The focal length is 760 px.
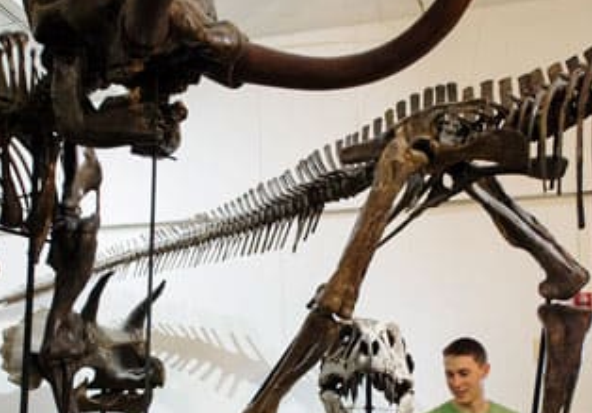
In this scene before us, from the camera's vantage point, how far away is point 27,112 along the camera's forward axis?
423cm

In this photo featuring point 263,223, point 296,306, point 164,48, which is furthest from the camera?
point 296,306

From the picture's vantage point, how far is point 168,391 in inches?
321

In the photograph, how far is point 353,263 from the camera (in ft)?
12.8

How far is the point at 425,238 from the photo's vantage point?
7.44 meters

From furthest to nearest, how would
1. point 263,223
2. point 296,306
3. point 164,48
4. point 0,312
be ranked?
point 0,312 → point 296,306 → point 263,223 → point 164,48

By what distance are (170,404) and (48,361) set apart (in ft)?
13.9

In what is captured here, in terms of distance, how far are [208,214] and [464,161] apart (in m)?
3.82

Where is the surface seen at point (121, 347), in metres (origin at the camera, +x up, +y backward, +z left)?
(-1.21, -6.62, 1.44)

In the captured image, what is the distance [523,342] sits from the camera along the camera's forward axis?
6900 mm

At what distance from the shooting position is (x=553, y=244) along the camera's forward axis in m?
4.20

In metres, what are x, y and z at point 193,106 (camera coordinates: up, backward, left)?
(1.06, -8.78, 1.07)

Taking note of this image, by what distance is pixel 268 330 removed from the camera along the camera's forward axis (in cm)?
787

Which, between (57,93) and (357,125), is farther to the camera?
(357,125)

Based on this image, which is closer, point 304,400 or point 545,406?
point 545,406

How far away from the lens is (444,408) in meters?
2.99

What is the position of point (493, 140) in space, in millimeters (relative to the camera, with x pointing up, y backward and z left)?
(361, -4127, -1085)

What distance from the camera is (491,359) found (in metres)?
6.91

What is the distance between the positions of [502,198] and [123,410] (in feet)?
12.6

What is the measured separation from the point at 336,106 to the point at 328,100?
11 centimetres

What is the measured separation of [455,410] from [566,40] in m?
5.41

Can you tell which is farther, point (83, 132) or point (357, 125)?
point (357, 125)

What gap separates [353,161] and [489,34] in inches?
137
